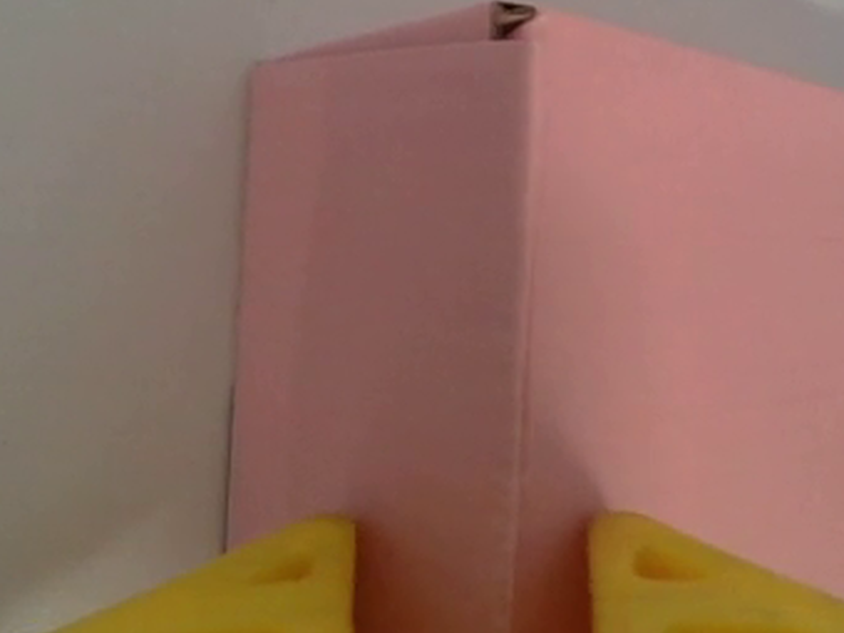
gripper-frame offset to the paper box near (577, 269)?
right: 0.3 inches, up: 1.1 inches, forward: 0.3 inches
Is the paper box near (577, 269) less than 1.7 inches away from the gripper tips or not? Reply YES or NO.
YES
